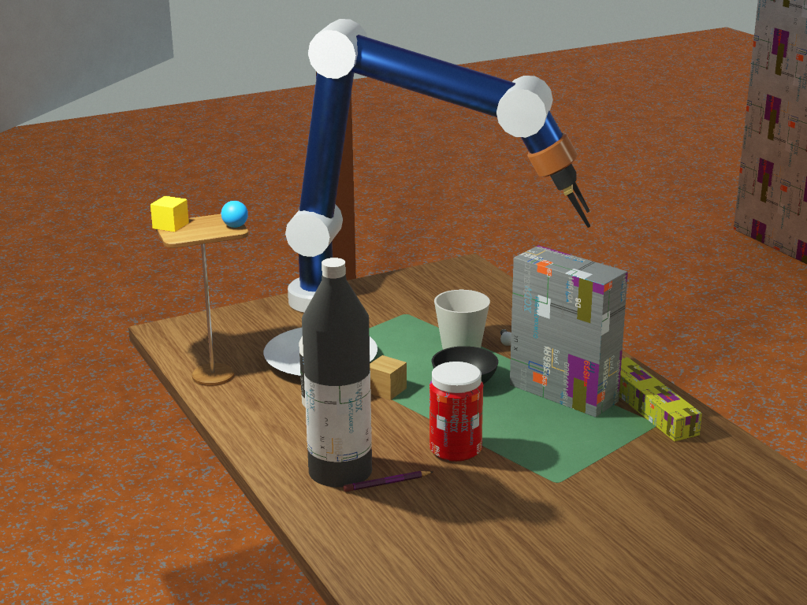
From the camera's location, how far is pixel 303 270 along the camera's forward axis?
222.5 cm

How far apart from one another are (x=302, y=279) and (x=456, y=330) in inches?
12.96

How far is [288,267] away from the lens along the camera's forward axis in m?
4.489

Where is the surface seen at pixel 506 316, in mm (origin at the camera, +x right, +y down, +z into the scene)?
(178, 24, 2219)

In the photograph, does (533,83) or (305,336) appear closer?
(305,336)

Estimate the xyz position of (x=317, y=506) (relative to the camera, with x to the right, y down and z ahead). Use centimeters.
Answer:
(-11.4, 26.9, 169.1)

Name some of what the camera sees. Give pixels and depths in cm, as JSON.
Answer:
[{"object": "bottle", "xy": [337, 381], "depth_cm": 166.4}, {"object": "box", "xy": [658, 402], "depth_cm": 186.0}]

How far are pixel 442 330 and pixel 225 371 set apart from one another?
1.159 feet

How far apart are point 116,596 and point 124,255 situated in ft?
6.545

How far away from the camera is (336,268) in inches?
64.15

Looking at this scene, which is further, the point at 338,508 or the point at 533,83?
the point at 533,83

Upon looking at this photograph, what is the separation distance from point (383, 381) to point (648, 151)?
155.11 inches

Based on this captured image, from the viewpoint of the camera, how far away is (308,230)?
2.173 m

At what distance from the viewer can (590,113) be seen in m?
6.195

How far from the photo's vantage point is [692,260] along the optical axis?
177.94 inches

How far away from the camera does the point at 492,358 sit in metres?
2.001

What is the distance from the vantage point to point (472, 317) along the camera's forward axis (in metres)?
2.044

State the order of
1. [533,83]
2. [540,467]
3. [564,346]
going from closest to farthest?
[540,467], [564,346], [533,83]
